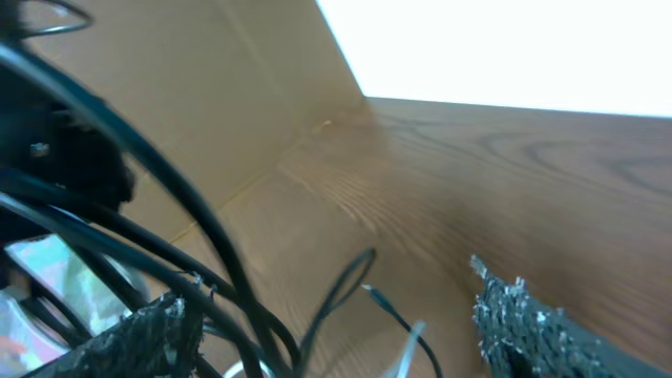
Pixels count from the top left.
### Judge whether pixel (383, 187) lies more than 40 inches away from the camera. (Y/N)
N

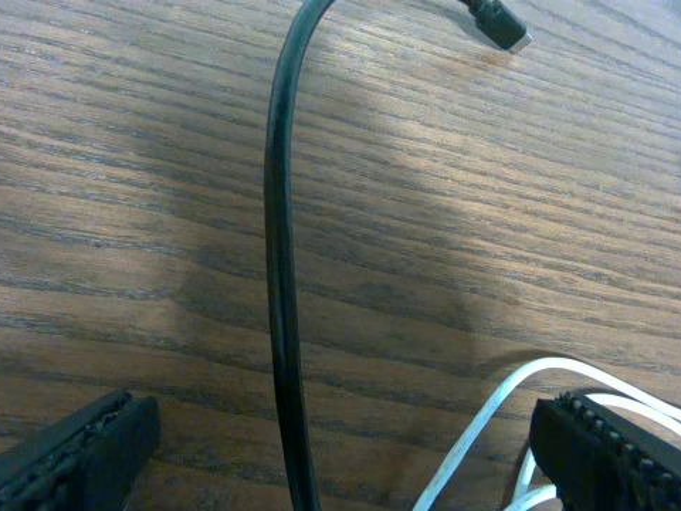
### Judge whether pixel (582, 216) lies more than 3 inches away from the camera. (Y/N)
Y

